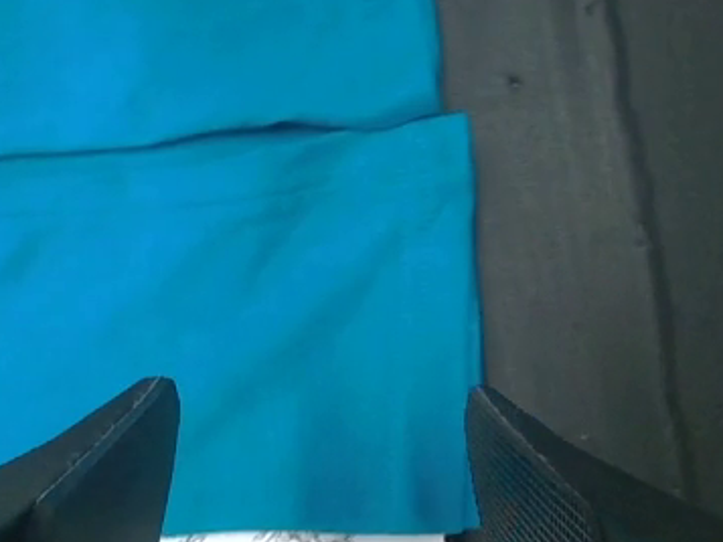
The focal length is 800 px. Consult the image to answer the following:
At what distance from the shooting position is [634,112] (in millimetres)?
231

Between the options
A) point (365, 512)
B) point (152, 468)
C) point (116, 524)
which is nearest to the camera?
point (116, 524)

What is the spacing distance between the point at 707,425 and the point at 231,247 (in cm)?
14.5

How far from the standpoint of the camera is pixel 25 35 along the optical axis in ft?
0.777

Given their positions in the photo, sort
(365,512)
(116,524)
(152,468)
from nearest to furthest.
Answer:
(116,524) → (152,468) → (365,512)

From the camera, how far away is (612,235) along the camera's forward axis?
230 mm

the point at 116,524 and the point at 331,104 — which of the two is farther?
the point at 331,104

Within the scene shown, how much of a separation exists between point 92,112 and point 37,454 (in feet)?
0.517

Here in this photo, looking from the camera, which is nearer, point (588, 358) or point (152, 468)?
point (152, 468)

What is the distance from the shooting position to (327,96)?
0.231 m

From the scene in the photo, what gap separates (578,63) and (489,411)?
14.3cm

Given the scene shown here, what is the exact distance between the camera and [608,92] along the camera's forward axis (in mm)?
232

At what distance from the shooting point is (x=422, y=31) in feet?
0.755

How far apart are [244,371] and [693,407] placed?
129mm

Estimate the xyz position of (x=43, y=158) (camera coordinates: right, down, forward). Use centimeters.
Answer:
(-9.6, -3.4, 23.7)

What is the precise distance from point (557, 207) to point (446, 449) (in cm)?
7.6

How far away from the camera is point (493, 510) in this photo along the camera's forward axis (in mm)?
114

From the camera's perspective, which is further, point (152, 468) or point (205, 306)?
point (205, 306)

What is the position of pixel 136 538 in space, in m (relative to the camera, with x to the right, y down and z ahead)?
(-0.032, 0.039, 0.111)

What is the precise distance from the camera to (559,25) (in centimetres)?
23.4

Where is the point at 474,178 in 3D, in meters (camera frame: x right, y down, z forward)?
(0.032, -0.026, 0.232)

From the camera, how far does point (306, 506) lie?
0.229 meters

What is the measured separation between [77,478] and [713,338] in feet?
0.624
